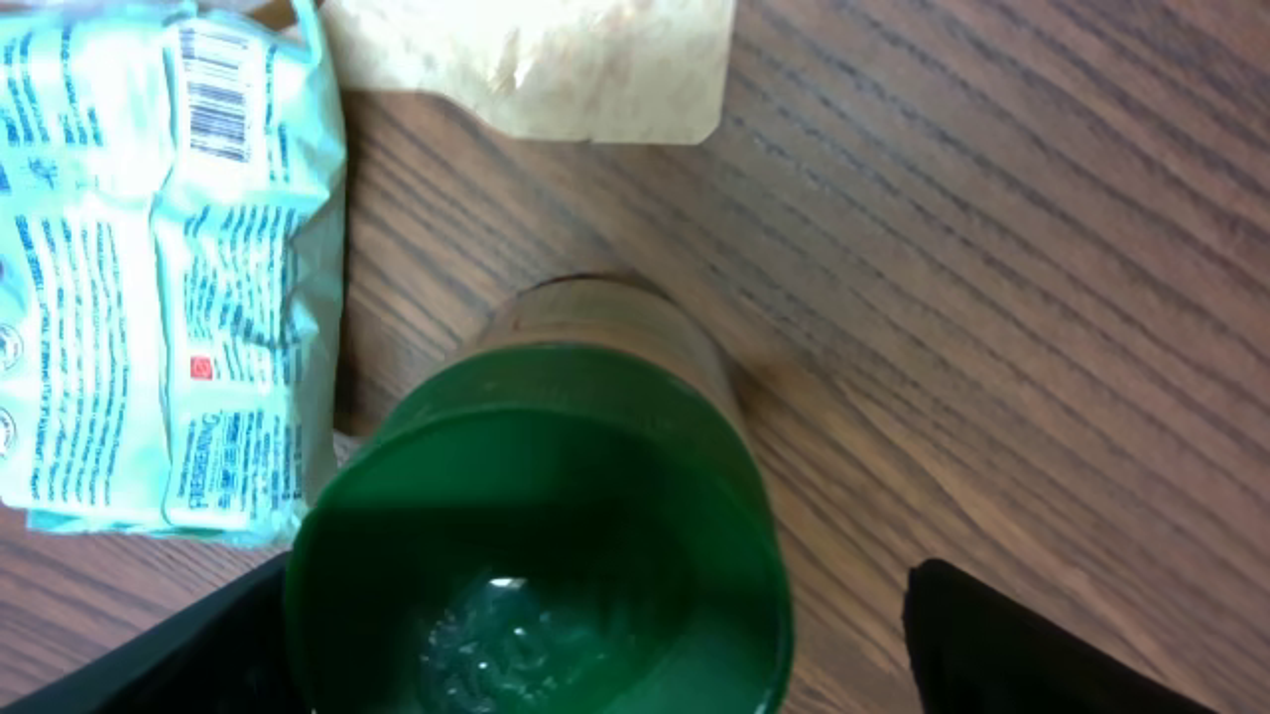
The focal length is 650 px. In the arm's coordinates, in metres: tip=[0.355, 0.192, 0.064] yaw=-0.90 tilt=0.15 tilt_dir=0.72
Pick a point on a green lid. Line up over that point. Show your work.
Green lid: pixel (536, 536)
Going straight down, the gripper lands at: (628, 589)
Gap right in the picture ≈ -0.010 m
Gap up in the picture ≈ 0.018 m
Picture right, in the arm's axes = (cos(yaw), sin(yaw)) = (cos(-0.90), sin(-0.90)) = (0.622, -0.783)
Picture up, in the arm's axes = (-sin(yaw), cos(yaw)) = (0.783, 0.622)
Move = gap right × picture right + gap up × picture up = -0.010 × (0.622, -0.783) + 0.018 × (0.783, 0.622) = (0.008, 0.019) m
Goal = tip + move = (0.355, 0.192) + (0.008, 0.019) = (0.363, 0.211) m
Distance to move = √(0.008² + 0.019²) = 0.021 m
Lined up before moving (within 0.02 m)? 0.021 ≥ 0.02, so no
